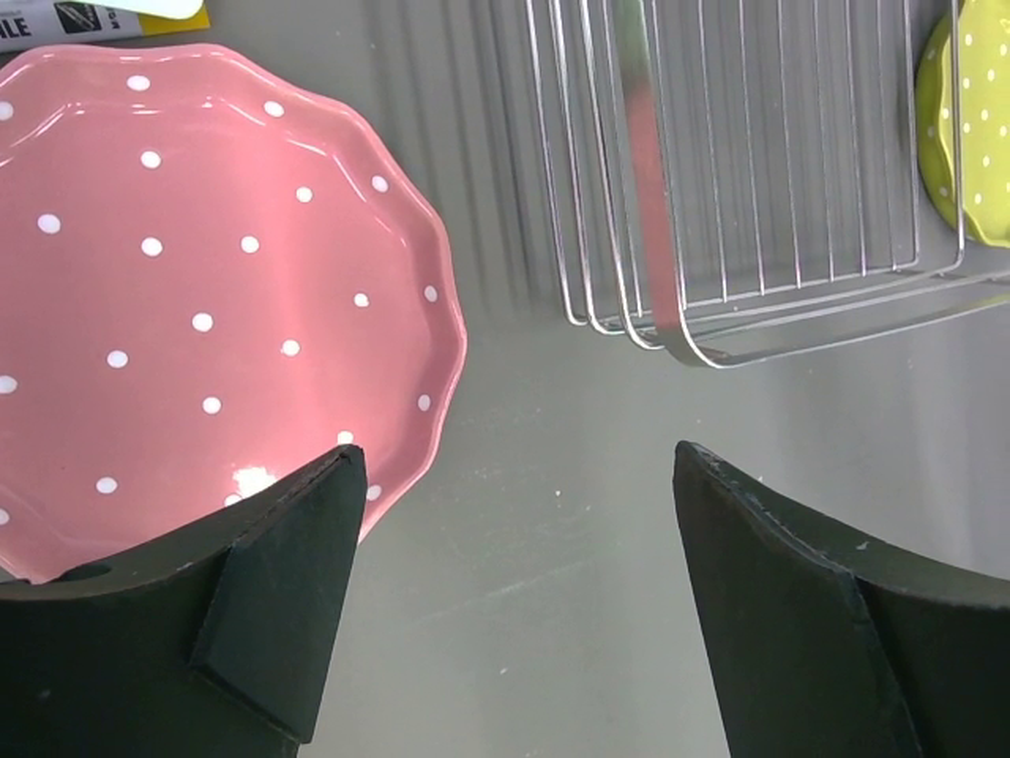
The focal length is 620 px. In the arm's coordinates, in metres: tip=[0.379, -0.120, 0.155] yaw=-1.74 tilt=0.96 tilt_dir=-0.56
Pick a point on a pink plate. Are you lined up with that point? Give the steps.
Pink plate: pixel (229, 303)
Spot straight below the gripper: (382, 424)
Offset right in the image ≈ -0.058 m
Offset up in the image ≈ 0.049 m
Image right, in the arm's axes = (cos(yaw), sin(yaw)) = (cos(-1.74), sin(-1.74)) = (-0.168, -0.986)
Image up, in the arm's axes = (-sin(yaw), cos(yaw)) = (0.986, -0.168)
Move = offset right × image right + offset up × image up = -0.058 × (-0.168, -0.986) + 0.049 × (0.986, -0.168) = (0.058, 0.049) m
Target = tip + move = (0.379, -0.120) + (0.058, 0.049) = (0.437, -0.071) m
Distance to move = √(0.058² + 0.049²) = 0.076 m
Lined up (within 0.02 m)? 0.076 ≥ 0.02, so no
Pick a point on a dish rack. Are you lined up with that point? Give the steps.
Dish rack: pixel (742, 217)
Spot straight below the gripper: (382, 424)
Offset right in the image ≈ 0.217 m
Offset up in the image ≈ 0.112 m
Image right, in the arm's axes = (cos(yaw), sin(yaw)) = (cos(-1.74), sin(-1.74)) = (-0.168, -0.986)
Image up, in the arm's axes = (-sin(yaw), cos(yaw)) = (0.986, -0.168)
Move = offset right × image right + offset up × image up = 0.217 × (-0.168, -0.986) + 0.112 × (0.986, -0.168) = (0.074, -0.233) m
Target = tip + move = (0.379, -0.120) + (0.074, -0.233) = (0.453, -0.353) m
Distance to move = √(0.074² + (-0.233)²) = 0.244 m
Lined up (within 0.02 m)? 0.244 ≥ 0.02, so no
